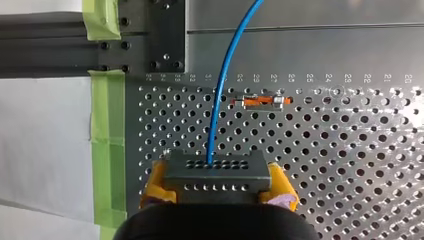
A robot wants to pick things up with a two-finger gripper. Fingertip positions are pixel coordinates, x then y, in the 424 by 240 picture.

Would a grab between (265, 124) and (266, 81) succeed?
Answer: Yes

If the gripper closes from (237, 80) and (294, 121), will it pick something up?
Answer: Yes

